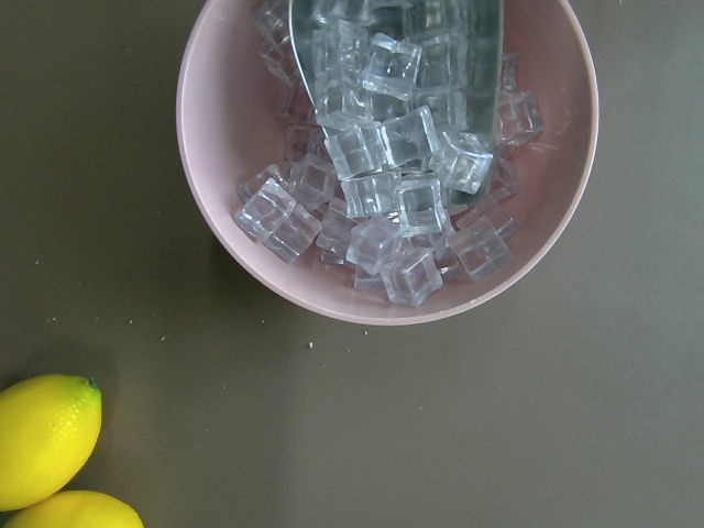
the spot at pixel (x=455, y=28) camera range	24.9 cm
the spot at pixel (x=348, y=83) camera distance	25.1 cm
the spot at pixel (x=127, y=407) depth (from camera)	34.4 cm
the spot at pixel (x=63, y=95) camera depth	34.1 cm
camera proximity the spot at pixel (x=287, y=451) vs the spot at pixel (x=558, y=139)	the spot at pixel (x=558, y=139)
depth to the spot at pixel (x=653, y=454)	34.4 cm
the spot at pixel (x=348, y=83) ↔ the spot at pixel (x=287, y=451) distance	23.9 cm
